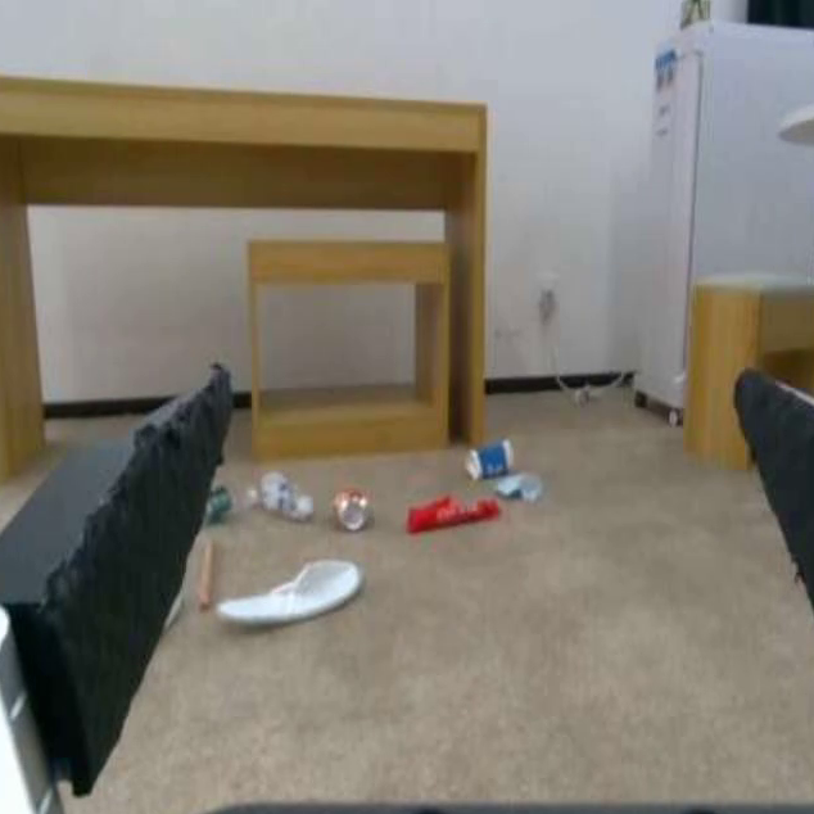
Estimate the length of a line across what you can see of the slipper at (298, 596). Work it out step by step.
Actual size ≈ 23.1 cm
Opposite edges: (237, 623), (360, 569)
Size in pixels = √((360 − 237)² + (623 − 569)²) = 134 px
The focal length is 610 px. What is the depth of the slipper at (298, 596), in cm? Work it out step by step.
Depth = focal length × actual size ÷ size in pixels = 610 × 23.1 ÷ 134 = 105.2 cm
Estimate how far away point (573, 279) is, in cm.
257.8
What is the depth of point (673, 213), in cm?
212.5
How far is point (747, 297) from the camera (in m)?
1.711
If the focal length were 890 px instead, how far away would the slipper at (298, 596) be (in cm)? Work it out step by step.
Depth = focal length × actual size ÷ size in pixels = 890 × 23.1 ÷ 134 = 153.4 cm
